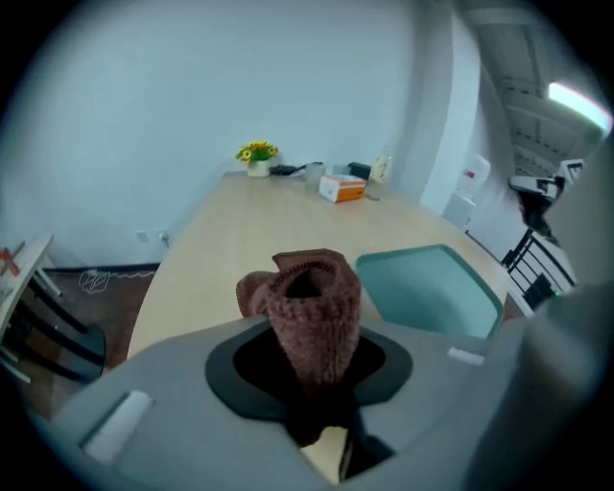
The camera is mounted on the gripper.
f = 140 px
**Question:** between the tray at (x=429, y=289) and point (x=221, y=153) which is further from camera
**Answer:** point (x=221, y=153)

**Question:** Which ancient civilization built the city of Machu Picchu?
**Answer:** The Inca

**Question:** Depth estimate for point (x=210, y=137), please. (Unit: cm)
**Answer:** 55.7 cm

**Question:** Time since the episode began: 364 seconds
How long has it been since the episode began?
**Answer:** It has been 364 seconds since the episode began.

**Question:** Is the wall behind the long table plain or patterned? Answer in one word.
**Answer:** Plain

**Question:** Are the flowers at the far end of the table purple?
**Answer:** No, they're yellow.

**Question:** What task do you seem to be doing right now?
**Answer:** I seem to be holding a brownish-red piece of fabric over a table, perhaps to move it or put it down.

